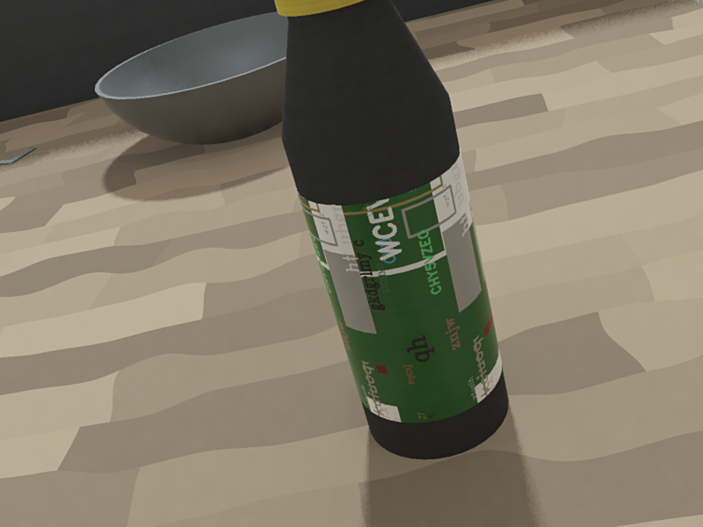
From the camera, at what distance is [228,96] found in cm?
50.4

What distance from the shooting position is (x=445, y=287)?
22.7 cm

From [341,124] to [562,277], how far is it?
0.151 m

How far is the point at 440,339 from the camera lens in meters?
0.233

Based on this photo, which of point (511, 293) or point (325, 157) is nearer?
point (325, 157)

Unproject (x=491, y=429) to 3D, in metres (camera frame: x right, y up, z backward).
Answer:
(0.043, -0.051, -0.256)

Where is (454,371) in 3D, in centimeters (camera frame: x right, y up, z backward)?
(3.0, -3.1, -24.0)

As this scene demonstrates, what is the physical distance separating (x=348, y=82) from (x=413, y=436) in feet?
0.360

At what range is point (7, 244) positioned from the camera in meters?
0.500

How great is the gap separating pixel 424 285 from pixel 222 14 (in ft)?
2.048

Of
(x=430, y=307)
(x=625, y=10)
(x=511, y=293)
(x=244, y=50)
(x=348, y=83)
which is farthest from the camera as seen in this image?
(x=244, y=50)

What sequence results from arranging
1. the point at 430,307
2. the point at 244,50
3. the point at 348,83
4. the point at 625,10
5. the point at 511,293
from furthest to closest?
the point at 244,50, the point at 625,10, the point at 511,293, the point at 430,307, the point at 348,83

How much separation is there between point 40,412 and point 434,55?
1.339 ft

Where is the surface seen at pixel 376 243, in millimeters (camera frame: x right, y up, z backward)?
(7, 5, -218)

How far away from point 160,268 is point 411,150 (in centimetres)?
24.1

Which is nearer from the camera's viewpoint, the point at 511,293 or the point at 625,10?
the point at 511,293

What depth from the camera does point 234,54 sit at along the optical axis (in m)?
0.649

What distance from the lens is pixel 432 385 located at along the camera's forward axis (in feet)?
0.786

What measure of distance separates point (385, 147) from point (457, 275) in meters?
0.045

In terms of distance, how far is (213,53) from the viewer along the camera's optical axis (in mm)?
649

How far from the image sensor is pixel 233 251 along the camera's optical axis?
1.361 ft

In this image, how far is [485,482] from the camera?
0.240m

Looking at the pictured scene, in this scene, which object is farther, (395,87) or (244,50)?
(244,50)
